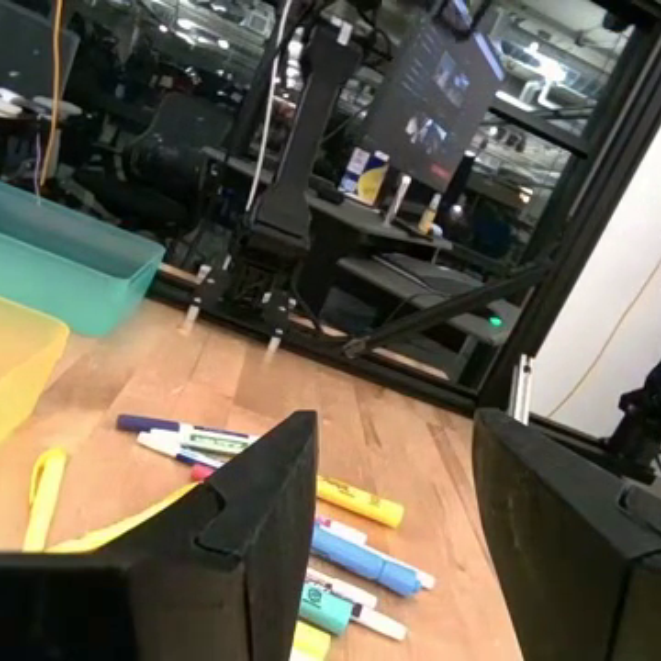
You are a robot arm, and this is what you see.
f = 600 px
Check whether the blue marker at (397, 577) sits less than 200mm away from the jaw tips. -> no
